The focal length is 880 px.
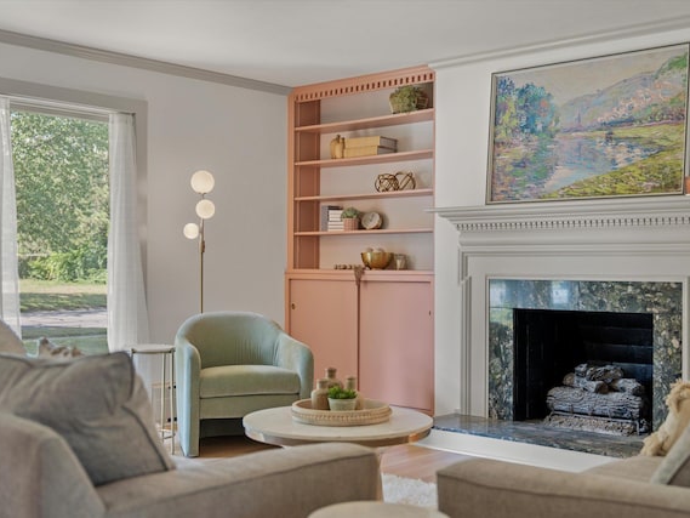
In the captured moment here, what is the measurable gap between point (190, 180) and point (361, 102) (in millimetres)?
1548

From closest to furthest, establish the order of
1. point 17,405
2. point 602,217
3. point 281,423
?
1. point 17,405
2. point 281,423
3. point 602,217

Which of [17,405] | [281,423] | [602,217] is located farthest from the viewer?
[602,217]

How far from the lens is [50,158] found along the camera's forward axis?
580cm

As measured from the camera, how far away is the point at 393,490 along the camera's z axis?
4.34 meters

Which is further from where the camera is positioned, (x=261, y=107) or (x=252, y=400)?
(x=261, y=107)

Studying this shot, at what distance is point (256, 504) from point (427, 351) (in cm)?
417

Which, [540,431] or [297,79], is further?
[297,79]

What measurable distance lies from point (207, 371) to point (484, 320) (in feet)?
6.03

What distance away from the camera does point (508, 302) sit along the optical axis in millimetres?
5733

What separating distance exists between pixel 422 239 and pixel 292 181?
1241mm

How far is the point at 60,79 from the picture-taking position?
574 cm

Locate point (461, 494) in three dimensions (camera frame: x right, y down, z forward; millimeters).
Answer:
(293, 593, 2224)

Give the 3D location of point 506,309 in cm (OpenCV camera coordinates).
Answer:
(105, 33, 575)

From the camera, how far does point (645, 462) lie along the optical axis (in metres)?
2.89

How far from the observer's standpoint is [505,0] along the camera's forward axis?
15.2 ft

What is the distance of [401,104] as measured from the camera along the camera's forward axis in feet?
21.2

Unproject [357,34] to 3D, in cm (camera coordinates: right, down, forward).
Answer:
(7, -137, 541)

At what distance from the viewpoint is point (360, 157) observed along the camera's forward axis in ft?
22.0

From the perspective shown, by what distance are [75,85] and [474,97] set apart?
2642mm

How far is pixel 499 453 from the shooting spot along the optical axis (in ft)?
17.3

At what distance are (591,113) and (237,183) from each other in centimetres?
276

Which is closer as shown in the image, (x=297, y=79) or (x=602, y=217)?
(x=602, y=217)
